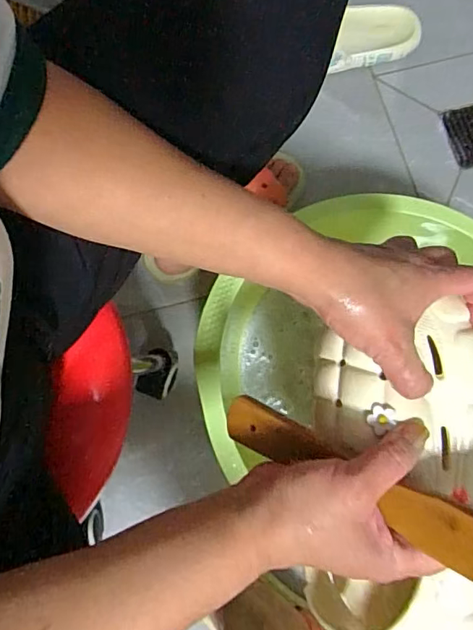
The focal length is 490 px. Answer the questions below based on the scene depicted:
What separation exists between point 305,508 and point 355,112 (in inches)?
23.63

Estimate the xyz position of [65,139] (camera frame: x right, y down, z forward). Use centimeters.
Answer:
(-9.1, -9.4, 24.7)

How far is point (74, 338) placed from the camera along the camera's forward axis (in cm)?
43.4

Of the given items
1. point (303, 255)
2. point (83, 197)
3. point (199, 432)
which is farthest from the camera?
point (199, 432)

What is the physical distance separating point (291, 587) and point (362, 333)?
0.453m

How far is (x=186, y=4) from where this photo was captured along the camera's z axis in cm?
29.7

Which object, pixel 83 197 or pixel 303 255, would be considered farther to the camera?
pixel 303 255

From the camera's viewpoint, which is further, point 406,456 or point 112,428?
point 112,428

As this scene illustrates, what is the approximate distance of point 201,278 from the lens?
67.8 cm

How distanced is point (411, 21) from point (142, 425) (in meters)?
0.703

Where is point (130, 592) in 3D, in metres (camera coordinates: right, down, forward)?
(-0.055, 0.140, 0.280)

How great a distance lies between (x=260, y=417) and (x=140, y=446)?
1.117 ft

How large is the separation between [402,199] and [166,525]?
39.7 cm

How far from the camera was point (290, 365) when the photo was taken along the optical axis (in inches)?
24.74

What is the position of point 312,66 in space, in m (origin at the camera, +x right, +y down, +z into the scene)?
(0.057, -0.185, 0.341)

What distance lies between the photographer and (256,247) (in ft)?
0.932

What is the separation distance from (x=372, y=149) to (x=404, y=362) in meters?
0.503

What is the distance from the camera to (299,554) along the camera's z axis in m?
0.300

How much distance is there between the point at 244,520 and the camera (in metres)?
0.298

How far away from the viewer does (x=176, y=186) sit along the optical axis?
271 millimetres

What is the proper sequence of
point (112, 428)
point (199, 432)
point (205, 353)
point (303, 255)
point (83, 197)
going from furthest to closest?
point (199, 432), point (205, 353), point (112, 428), point (303, 255), point (83, 197)

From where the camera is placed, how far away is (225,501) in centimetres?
32.0

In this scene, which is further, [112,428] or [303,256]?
[112,428]
